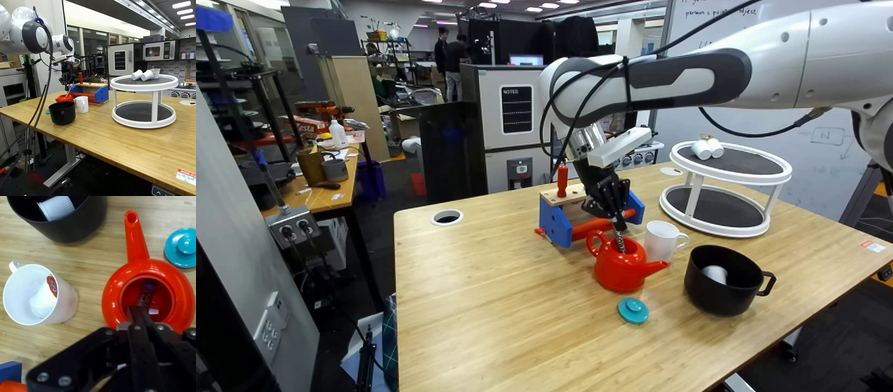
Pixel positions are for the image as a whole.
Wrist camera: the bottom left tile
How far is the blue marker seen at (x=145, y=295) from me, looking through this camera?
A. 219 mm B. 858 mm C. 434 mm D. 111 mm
A.
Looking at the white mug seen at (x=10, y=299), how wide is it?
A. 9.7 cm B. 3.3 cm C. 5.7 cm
A.
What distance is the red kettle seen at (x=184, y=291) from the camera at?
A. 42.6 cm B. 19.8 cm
B.
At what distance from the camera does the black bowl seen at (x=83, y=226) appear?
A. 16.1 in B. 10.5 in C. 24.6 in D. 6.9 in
B.
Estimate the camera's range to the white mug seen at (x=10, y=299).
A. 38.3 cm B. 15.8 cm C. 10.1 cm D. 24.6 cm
D.
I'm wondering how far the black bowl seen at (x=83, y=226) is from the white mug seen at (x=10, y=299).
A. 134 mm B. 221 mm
A.
